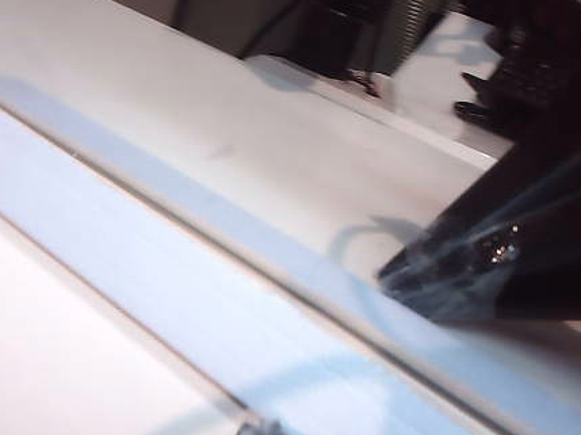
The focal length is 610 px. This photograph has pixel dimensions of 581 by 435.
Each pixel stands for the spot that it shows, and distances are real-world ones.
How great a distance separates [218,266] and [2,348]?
0.046 meters

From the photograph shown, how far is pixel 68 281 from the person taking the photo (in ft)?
0.387

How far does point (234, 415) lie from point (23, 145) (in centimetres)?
7.1

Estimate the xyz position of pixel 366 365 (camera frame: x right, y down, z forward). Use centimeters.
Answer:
(1.2, 2.3, 9.7)

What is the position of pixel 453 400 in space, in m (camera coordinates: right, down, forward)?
(0.025, 0.028, 0.095)

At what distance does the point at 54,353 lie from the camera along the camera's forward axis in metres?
0.115

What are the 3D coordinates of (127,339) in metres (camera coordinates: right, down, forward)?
(-0.028, 0.021, 0.110)

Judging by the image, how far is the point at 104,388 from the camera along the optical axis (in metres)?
0.109

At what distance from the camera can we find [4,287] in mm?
123

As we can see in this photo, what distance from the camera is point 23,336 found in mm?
118

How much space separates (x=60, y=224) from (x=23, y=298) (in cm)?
1.6

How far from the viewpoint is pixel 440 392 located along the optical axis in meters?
0.096

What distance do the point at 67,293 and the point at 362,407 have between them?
5.9cm

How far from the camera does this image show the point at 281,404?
9.8 cm

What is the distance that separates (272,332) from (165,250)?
2.5cm

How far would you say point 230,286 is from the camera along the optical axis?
0.106 m

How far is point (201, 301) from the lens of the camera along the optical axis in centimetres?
10.6
